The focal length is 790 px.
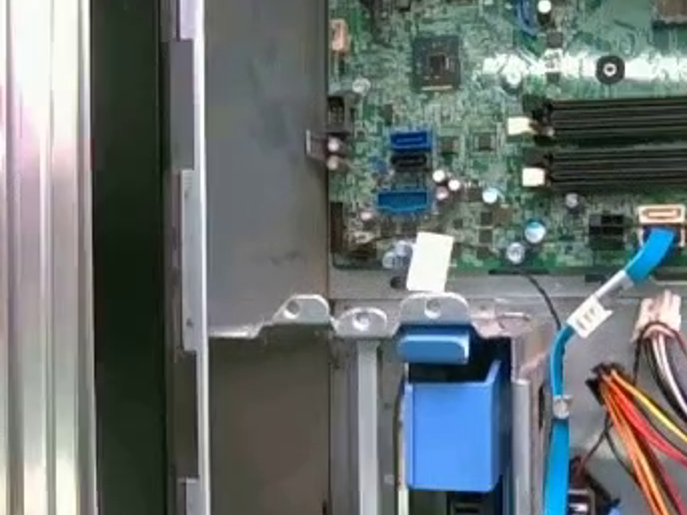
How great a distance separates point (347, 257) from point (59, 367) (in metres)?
0.169

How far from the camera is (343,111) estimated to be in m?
0.349

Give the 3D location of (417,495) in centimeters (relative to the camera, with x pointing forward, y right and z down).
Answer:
(19.8, 1.9, 6.1)

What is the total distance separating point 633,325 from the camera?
321 mm

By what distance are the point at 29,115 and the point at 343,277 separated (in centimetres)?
19.1

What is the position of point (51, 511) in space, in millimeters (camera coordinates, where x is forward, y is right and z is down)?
(418, -148, 130)

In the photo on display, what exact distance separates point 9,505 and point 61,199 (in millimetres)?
160

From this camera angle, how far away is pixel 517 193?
1.082 ft

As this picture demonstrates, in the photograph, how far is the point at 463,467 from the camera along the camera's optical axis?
0.191m

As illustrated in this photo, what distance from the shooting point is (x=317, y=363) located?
0.354 meters

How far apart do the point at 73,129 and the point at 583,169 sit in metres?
0.256

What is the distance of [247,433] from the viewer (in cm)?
27.6

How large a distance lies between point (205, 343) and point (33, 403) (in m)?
0.257

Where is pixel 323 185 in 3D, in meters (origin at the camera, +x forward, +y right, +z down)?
(0.359, -0.008, -0.031)

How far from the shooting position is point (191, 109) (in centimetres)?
20.7

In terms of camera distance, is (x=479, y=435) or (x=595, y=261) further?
(x=595, y=261)

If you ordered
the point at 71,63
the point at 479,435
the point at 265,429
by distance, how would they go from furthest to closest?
the point at 71,63, the point at 265,429, the point at 479,435

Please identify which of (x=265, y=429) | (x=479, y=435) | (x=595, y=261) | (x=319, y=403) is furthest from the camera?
(x=319, y=403)

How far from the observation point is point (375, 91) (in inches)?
13.84

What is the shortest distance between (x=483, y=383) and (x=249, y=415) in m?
0.113

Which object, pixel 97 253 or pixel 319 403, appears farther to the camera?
pixel 319 403

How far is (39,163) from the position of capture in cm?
42.8

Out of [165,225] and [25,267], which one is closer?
[165,225]
